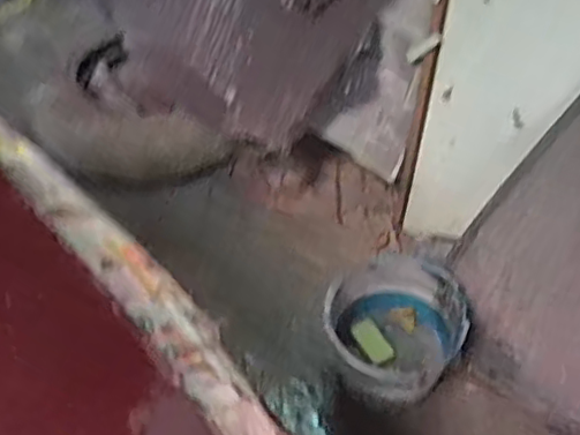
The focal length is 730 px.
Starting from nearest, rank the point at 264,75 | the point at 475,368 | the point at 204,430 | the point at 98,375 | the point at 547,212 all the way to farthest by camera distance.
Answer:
the point at 204,430
the point at 98,375
the point at 547,212
the point at 475,368
the point at 264,75

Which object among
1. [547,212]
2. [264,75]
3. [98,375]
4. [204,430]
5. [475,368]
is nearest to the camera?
[204,430]

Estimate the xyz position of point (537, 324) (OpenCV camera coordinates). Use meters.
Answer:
(0.462, 0.199, 1.299)

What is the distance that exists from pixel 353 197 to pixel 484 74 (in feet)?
1.476

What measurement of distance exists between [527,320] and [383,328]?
0.279 meters

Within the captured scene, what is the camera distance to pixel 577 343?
1267 millimetres

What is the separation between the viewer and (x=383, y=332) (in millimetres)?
1406

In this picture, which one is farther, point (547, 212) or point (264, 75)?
point (264, 75)

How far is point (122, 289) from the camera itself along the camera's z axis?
0.740 meters

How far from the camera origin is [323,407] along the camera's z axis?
1410 millimetres

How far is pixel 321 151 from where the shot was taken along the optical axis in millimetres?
1599

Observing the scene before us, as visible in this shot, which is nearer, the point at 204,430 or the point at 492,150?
the point at 204,430

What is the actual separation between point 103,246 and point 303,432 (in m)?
0.767

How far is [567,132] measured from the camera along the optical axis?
3.648 feet

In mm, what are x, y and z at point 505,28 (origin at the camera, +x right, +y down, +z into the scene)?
(353, -307, 1176)

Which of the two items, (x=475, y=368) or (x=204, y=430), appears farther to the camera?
(x=475, y=368)

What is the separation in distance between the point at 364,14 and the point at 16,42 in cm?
96.2

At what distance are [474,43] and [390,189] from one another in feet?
1.463

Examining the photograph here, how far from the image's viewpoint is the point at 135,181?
1.650m

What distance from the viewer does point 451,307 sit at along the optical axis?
1330 millimetres

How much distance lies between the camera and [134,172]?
1639mm

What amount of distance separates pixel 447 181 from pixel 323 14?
0.418m

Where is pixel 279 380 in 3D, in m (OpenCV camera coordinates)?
(-0.019, 0.331, 1.464)
